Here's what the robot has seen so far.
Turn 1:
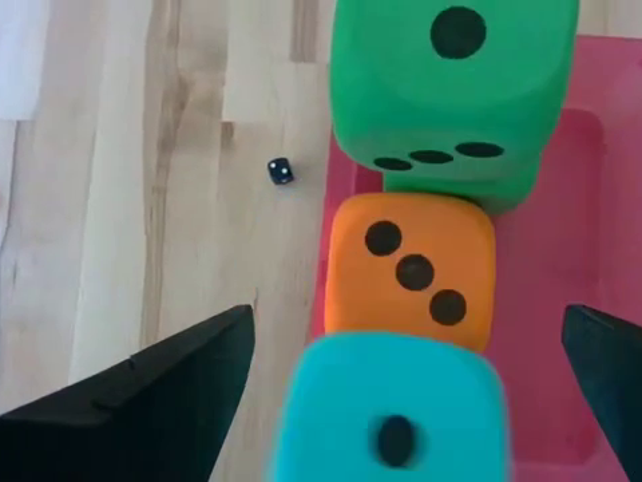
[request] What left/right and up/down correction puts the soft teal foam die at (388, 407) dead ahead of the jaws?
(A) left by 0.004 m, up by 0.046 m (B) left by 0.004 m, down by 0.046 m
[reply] B
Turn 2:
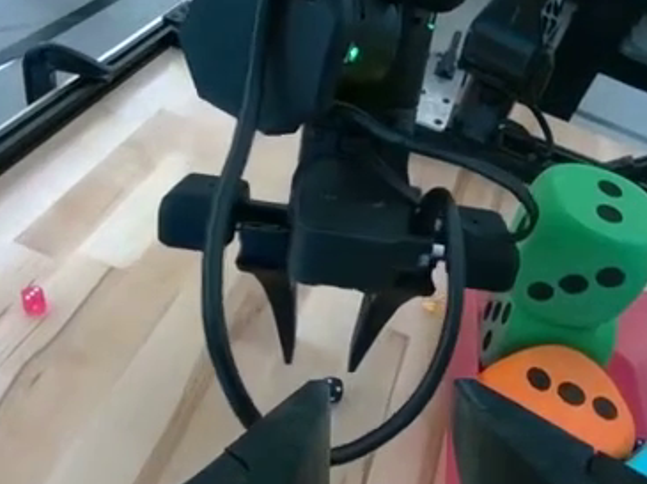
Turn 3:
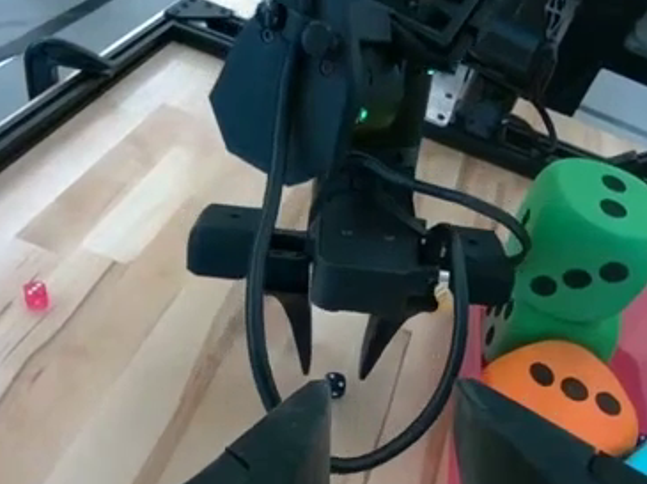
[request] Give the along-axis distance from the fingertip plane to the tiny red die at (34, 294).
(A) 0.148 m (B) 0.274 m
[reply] B
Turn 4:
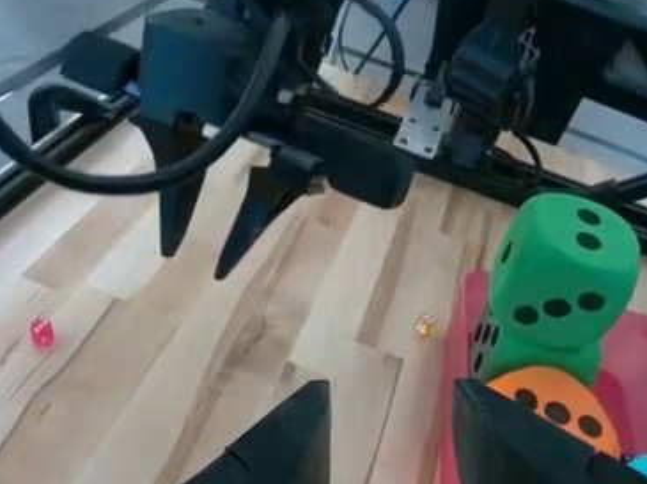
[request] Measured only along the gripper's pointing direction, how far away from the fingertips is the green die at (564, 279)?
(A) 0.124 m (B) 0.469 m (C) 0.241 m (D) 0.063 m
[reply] C
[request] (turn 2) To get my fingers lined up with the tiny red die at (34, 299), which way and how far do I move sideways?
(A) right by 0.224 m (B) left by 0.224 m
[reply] B
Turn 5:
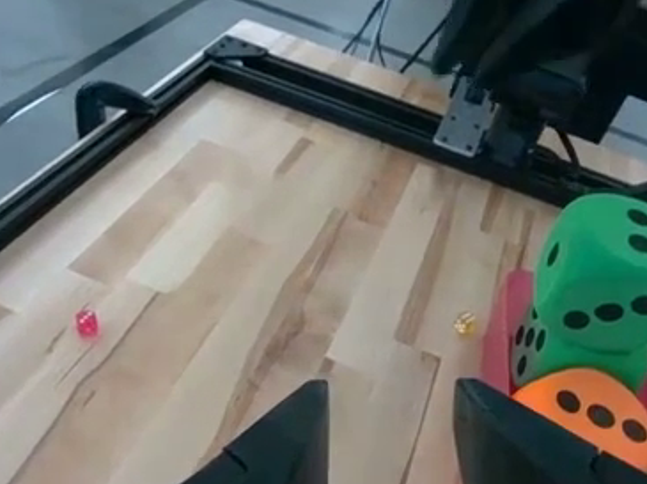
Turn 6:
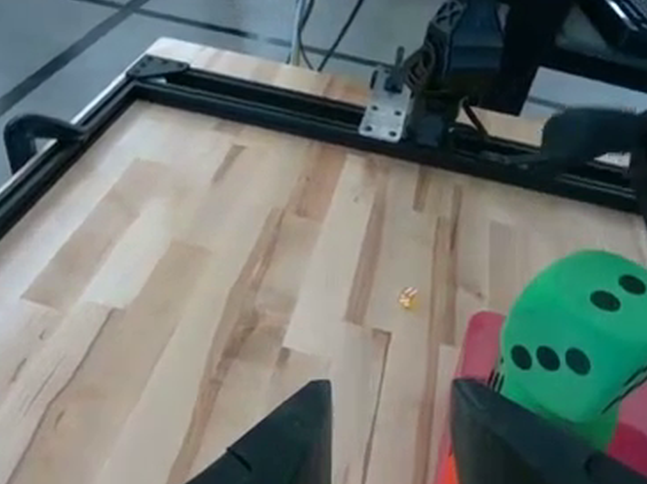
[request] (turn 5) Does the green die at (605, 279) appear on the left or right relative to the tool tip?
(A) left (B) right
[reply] B
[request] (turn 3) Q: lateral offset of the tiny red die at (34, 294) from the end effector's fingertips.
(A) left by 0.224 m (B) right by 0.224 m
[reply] A
